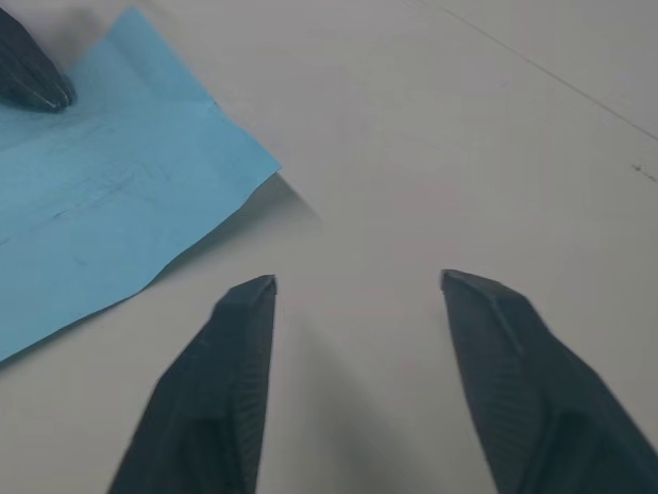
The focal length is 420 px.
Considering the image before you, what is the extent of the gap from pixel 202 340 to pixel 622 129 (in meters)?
0.21

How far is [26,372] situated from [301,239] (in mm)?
95

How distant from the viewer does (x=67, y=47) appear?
0.704ft

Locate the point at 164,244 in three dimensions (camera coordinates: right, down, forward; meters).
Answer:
(-0.058, -0.001, 0.145)

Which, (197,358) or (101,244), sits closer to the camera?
(197,358)

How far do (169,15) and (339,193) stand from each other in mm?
159

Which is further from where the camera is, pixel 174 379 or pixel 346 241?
pixel 346 241

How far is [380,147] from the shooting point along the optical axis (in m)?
0.17

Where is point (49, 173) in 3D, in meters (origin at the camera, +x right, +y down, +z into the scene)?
(-0.113, -0.030, 0.164)

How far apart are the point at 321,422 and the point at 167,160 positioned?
0.12m

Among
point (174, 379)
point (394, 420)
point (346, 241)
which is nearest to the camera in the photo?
point (174, 379)

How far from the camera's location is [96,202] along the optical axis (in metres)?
0.16

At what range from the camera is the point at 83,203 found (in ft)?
0.51

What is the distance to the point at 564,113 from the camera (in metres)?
0.19

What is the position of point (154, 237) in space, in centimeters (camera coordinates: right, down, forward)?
(-6.2, -0.3, 14.7)

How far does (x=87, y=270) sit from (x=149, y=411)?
0.10 m

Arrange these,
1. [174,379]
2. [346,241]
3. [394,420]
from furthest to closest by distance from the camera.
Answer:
[346,241], [394,420], [174,379]

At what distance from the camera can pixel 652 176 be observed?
171mm

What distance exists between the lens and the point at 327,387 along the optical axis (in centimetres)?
11.4

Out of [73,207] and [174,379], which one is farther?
[73,207]

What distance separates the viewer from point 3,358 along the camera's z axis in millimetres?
122

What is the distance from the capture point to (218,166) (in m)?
0.16
